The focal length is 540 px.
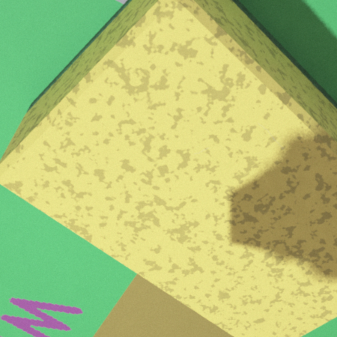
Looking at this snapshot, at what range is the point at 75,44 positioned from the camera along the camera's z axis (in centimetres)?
16.6

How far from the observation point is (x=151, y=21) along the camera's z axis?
0.392ft

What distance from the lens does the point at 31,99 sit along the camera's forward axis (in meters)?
0.178

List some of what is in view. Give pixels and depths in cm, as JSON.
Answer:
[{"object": "sponge", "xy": [218, 170], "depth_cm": 14.2}]

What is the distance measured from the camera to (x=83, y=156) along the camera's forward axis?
142mm

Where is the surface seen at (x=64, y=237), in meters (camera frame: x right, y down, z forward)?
(-0.041, 0.027, 0.215)

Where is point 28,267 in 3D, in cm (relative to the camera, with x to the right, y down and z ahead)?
(-5.8, 4.1, 22.6)

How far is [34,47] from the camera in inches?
6.60

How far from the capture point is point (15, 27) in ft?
0.539

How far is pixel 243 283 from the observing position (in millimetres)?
168

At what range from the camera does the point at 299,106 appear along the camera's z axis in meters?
0.131
